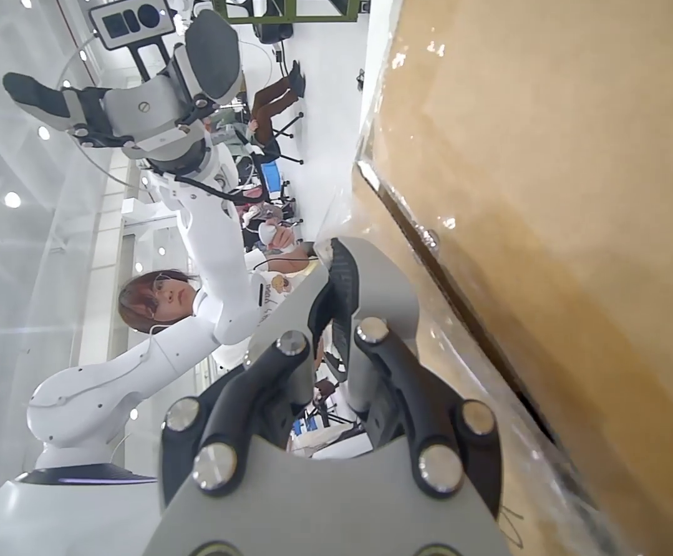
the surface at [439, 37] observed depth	8 centimeters
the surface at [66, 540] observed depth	30 centimeters
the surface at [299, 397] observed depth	9 centimeters
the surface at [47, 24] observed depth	399 centimeters
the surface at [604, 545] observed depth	7 centimeters
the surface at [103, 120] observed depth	21 centimeters
